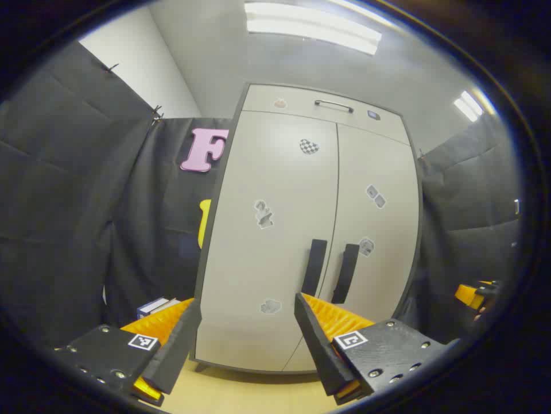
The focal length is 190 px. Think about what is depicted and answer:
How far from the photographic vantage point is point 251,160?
0.400 meters

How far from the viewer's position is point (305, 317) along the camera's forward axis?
0.111m

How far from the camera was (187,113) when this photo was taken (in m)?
1.666

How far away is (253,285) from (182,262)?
600 mm

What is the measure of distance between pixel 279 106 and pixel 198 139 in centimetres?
67.4

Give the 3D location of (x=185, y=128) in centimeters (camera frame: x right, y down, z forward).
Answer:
(-53.0, -55.5, 93.0)

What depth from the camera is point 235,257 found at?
364 mm

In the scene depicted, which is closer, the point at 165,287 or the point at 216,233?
the point at 216,233

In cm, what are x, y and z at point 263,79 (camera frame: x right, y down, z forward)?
(-5.1, -149.3, 145.6)

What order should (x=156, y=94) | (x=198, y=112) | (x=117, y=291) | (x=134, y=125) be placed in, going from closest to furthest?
(x=117, y=291) → (x=134, y=125) → (x=156, y=94) → (x=198, y=112)

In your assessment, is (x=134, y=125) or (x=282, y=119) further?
(x=134, y=125)

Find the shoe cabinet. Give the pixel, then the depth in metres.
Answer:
(282, 230), 0.378 metres

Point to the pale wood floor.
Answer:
(247, 397)

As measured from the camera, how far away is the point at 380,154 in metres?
0.424

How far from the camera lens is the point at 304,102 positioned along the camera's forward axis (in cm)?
44.5

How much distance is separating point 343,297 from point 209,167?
0.873 meters

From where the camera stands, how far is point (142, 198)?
0.775m

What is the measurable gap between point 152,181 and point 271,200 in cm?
79.1

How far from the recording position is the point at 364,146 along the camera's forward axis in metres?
0.425
